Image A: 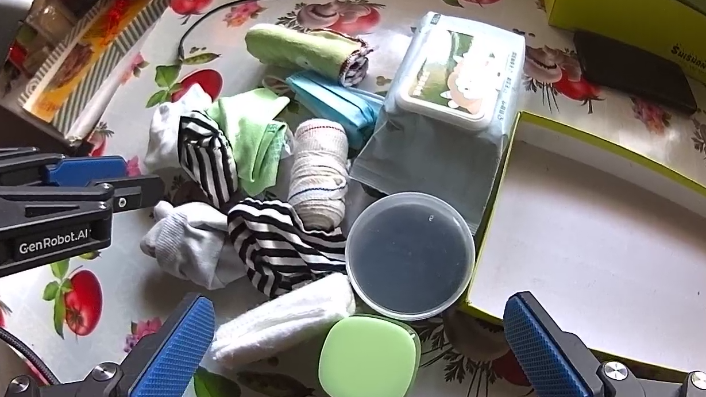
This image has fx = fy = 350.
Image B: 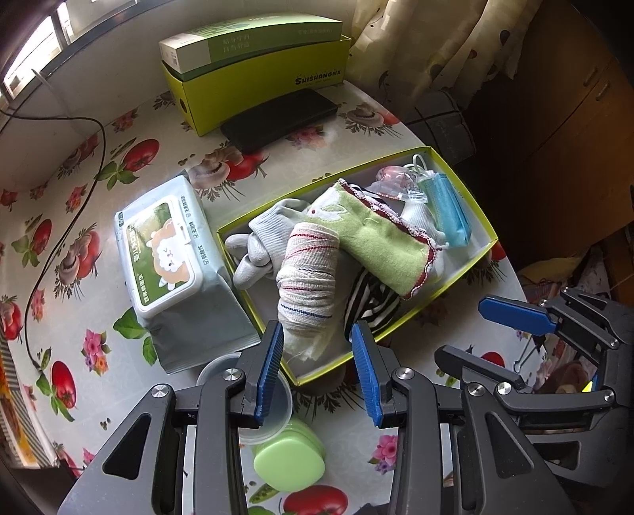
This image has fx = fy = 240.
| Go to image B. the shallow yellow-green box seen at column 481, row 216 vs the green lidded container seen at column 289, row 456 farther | The shallow yellow-green box. |
